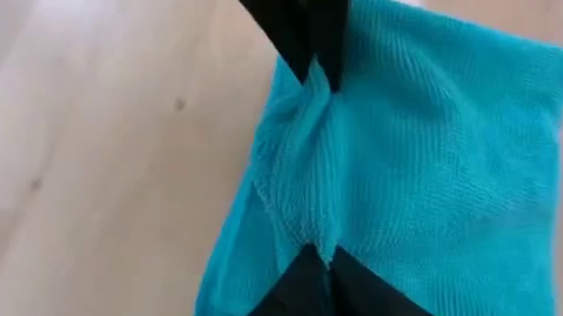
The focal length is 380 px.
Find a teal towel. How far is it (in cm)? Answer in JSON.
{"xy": [404, 169], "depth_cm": 13.5}
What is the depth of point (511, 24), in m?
0.216
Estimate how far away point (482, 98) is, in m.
0.153
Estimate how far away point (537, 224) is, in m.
0.150
